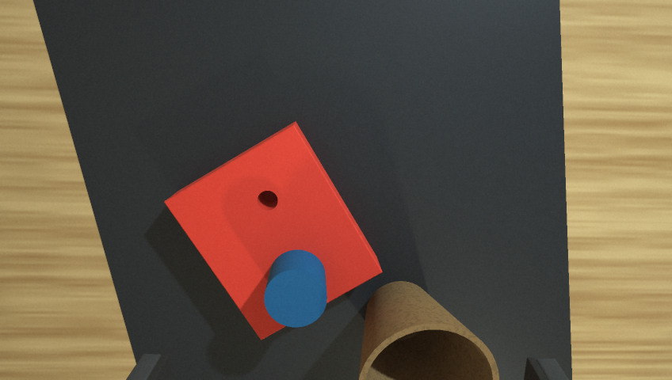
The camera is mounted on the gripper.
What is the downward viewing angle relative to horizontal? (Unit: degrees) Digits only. 77
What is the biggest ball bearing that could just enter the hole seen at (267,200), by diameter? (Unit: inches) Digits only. 0.4
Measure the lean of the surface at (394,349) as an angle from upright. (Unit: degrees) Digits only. 10
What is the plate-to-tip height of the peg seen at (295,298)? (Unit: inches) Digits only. 1.0
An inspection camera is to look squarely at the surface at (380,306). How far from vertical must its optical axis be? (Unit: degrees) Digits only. 80
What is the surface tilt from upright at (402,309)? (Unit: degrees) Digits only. 10
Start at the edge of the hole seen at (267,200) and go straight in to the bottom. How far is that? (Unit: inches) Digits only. 0.6
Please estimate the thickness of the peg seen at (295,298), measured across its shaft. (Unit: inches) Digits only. 1.1
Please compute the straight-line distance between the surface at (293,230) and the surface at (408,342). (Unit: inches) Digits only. 3.9
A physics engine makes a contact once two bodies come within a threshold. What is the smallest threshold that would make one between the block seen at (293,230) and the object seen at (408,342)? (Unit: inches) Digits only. 0.5
